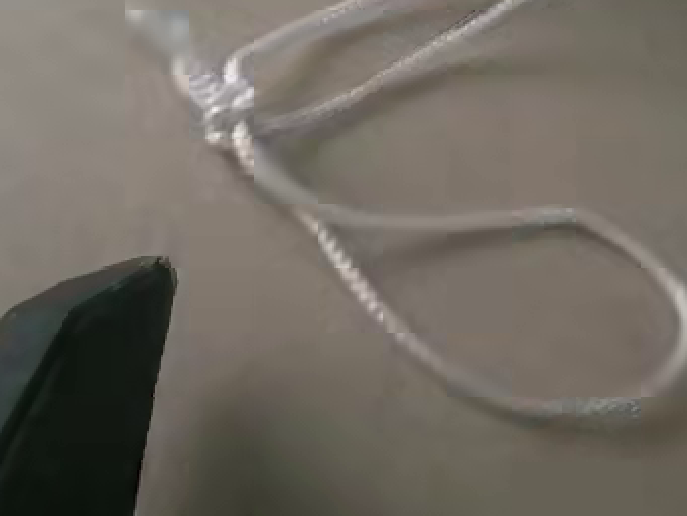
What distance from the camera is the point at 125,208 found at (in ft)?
0.418

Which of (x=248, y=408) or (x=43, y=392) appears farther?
(x=248, y=408)

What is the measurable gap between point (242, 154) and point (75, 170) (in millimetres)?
27

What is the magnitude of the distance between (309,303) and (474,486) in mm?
36

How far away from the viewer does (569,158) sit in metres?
0.147

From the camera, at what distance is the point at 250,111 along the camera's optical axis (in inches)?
5.58

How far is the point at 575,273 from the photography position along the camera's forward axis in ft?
0.429

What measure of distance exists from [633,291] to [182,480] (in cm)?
7.7

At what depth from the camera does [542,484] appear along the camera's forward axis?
10.7 centimetres

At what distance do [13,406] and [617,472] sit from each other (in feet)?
0.263

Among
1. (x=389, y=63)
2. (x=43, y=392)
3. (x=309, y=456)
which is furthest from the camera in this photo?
(x=389, y=63)

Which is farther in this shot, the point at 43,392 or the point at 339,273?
the point at 339,273

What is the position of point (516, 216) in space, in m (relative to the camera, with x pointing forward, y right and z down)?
(0.136, 0.030, -0.007)

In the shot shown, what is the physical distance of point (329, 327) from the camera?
11.9 centimetres

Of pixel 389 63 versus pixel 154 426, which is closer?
pixel 154 426

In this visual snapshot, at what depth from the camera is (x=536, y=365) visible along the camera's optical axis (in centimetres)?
11.9

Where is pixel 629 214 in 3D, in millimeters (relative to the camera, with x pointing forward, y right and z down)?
(140, 51, -8)

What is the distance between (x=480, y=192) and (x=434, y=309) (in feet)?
0.089

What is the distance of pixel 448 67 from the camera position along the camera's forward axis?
15.8cm

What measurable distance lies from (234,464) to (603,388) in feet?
0.181

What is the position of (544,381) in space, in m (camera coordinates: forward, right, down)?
(0.118, 0.030, 0.018)

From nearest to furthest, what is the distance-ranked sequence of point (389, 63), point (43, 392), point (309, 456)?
point (43, 392) → point (309, 456) → point (389, 63)

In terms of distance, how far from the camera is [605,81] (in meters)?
0.162
